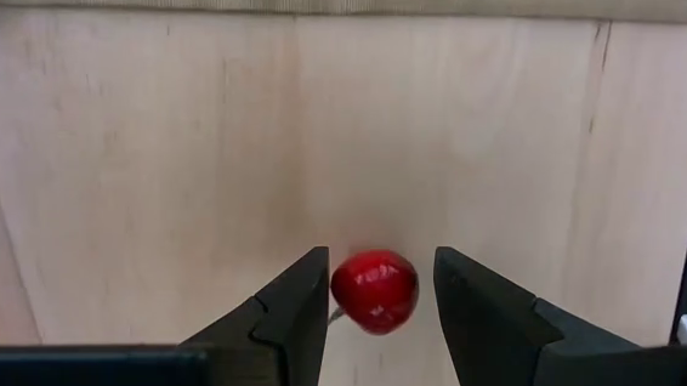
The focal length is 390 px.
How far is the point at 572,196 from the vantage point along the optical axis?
0.416 feet

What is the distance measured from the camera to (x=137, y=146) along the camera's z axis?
10.0 cm

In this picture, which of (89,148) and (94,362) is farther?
(89,148)

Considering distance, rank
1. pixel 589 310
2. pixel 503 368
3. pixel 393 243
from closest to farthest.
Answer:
pixel 503 368 < pixel 393 243 < pixel 589 310

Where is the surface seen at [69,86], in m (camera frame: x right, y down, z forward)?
(-0.065, -0.025, 0.094)

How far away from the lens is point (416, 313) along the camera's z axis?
0.127m

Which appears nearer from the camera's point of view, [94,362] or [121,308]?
[94,362]

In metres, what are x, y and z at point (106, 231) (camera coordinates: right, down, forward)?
(-0.062, 0.010, 0.103)

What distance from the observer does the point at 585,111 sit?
0.120 meters

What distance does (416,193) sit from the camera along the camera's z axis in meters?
0.117

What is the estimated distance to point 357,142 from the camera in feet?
0.360

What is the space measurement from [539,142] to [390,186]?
0.049 m

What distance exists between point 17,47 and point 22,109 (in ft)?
0.045

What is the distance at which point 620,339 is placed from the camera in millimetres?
60

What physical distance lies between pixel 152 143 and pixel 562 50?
117 mm

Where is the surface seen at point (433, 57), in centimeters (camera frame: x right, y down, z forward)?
(2.5, -3.7, 10.8)

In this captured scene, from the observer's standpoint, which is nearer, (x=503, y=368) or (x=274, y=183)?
(x=503, y=368)

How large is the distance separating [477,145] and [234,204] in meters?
0.072

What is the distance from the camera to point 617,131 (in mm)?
124

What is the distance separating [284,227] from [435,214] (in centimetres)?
4.5

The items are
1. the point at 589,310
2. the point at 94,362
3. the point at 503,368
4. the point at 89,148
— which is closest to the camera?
the point at 94,362

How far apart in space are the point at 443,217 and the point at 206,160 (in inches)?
2.77

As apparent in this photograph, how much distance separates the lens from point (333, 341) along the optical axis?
0.407ft
